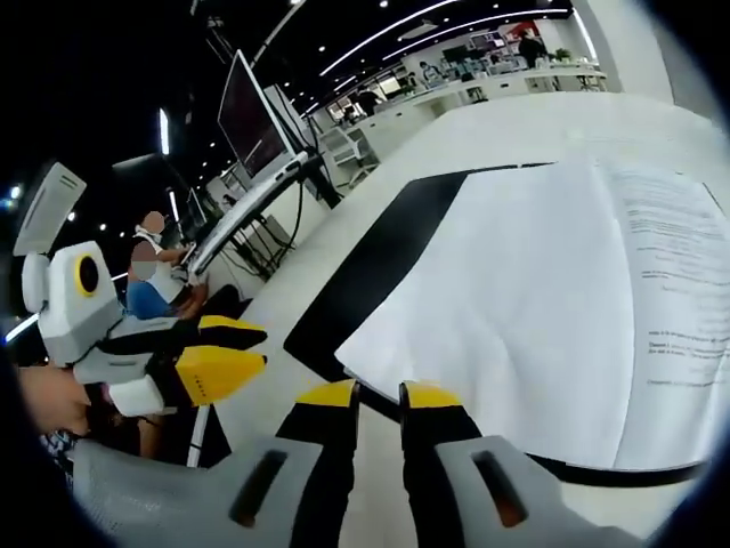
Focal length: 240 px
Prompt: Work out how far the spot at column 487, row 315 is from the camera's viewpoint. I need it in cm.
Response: Estimated at 14.4 centimetres.

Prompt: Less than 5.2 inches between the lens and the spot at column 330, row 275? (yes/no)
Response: no

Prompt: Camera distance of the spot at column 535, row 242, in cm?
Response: The depth is 15.8 centimetres.

